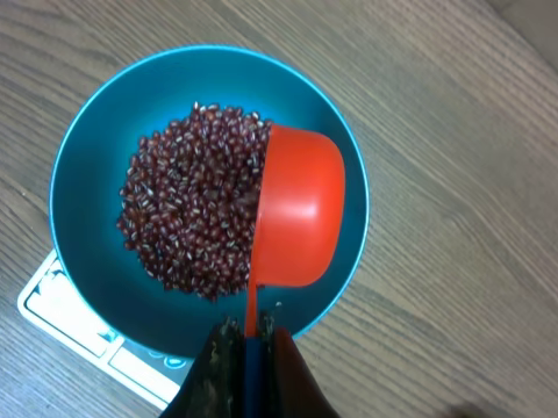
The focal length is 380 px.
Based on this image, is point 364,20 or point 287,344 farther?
point 364,20

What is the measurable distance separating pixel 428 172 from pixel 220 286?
0.202 metres

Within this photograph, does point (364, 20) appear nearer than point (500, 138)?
Yes

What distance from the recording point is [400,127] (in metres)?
0.323

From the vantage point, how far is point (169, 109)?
238 mm

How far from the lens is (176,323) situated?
0.727 ft

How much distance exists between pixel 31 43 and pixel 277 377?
1.038 ft

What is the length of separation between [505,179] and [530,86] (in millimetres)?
87

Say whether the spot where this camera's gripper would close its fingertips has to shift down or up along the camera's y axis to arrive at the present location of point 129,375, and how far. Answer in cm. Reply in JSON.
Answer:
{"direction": "down", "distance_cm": 8.8}

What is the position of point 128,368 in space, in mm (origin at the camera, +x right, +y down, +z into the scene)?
(-110, 117, 270)

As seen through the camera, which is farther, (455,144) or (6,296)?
(455,144)

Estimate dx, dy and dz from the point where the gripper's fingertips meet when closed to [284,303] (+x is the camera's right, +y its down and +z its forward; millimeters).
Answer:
(8, 23, 136)

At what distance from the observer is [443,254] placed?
1.085 feet

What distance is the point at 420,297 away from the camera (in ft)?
1.073

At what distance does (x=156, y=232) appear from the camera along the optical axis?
9.50 inches

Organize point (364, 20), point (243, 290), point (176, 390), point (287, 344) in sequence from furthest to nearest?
point (364, 20) → point (176, 390) → point (243, 290) → point (287, 344)

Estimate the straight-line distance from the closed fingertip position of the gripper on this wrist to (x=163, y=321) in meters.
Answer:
0.142

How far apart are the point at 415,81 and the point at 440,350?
0.760 feet

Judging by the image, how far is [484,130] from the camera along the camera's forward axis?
33.6cm

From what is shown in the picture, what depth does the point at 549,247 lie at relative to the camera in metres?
0.349

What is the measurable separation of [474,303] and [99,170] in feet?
1.049

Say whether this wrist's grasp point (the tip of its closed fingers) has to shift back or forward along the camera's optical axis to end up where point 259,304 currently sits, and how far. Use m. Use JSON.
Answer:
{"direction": "forward", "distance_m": 0.144}

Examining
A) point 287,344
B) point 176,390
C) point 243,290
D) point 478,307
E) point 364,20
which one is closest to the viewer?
point 287,344

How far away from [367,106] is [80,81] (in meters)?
0.228

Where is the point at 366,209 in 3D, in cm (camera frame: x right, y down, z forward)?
(4.7, 0.0, 20.6)

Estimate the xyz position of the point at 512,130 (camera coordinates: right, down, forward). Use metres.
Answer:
(0.206, -0.070, 0.341)

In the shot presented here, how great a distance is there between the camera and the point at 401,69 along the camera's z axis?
32.3cm
